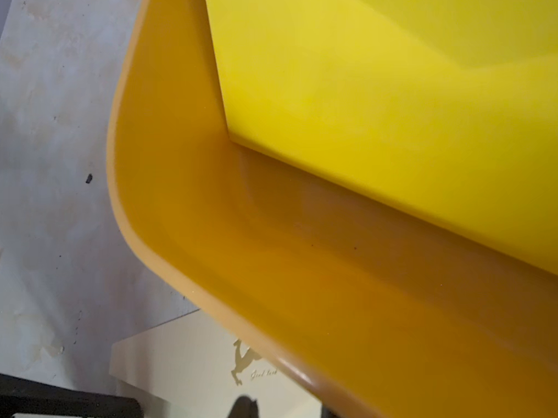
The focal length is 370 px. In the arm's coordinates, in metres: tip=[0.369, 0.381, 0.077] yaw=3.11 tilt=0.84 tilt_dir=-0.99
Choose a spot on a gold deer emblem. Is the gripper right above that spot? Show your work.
Gold deer emblem: at (245, 362)
Where the gripper would land: (375, 369)
Gap right in the image ≈ -0.067 m
Gap up in the image ≈ -0.004 m
Image right, in the arm's axes = (cos(yaw), sin(yaw)) = (cos(3.11), sin(3.11)) = (-1.000, 0.032)
Image up, in the arm's axes = (-sin(yaw), cos(yaw)) = (-0.032, -1.000)
Move = gap right × image right + gap up × image up = -0.067 × (-1.000, 0.032) + (-0.004) × (-0.032, -1.000) = (0.067, 0.002) m
Goal = tip + move = (0.369, 0.381) + (0.067, 0.002) = (0.436, 0.383) m
Length of the move = √(0.067² + 0.002²) = 0.067 m
Lined up (within 0.02 m)? 0.067 ≥ 0.02, so no
